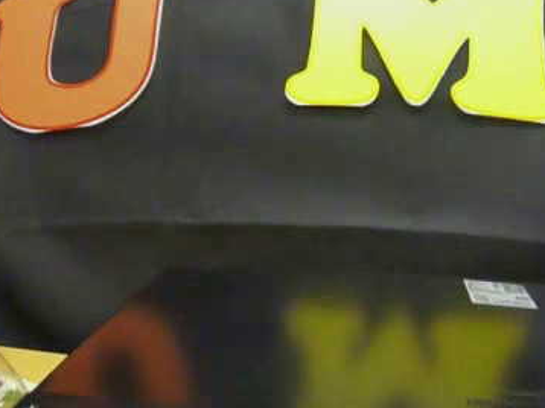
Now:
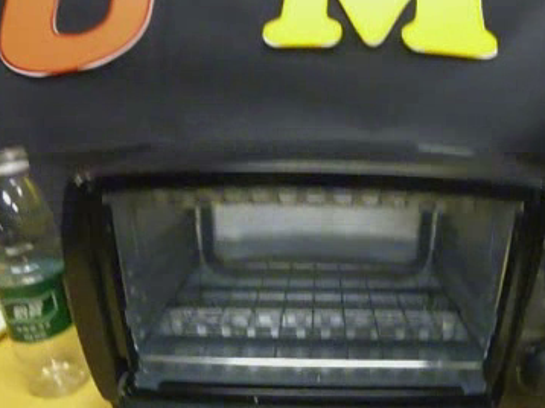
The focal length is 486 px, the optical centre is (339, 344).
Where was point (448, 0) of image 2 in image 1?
[506, 47]
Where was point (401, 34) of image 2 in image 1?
[449, 90]
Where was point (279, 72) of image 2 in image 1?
[305, 137]
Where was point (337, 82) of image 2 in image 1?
[373, 151]
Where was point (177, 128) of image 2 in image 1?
[190, 202]
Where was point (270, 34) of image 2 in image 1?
[294, 88]
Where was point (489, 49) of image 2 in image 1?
out of view
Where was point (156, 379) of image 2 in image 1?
out of view
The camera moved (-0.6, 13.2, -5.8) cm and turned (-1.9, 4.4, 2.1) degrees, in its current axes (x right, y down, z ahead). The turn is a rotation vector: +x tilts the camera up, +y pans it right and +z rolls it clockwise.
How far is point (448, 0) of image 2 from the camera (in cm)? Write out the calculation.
Match in image 1: (506, 47)
Lens distortion: too large to triangulate
Estimated depth ≈ 51.3 cm
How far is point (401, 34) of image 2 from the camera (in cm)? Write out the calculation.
Match in image 1: (449, 90)
Lens distortion: too large to triangulate
Estimated depth ≈ 53.8 cm
